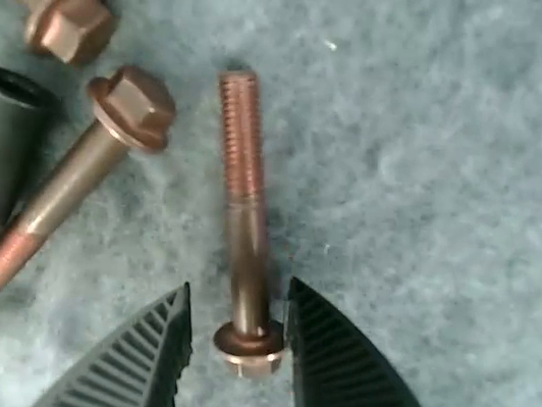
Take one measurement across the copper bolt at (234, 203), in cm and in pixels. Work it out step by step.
Actual size ≈ 7.7 cm
Edges: (222, 74), (251, 368)
Apparent size = sqrt((251 - 222)^2 + (368 - 74)^2) = 295 px
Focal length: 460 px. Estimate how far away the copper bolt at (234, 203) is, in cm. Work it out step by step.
Depth = focal length * actual size / apparent size = 460 * 7.7 / 295 = 12.0 cm
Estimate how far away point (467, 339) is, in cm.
14.2
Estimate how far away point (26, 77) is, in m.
0.116
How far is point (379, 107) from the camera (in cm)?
11.5
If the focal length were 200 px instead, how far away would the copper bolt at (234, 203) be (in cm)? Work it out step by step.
Depth = focal length * actual size / apparent size = 200 * 7.7 / 295 = 5.2 cm
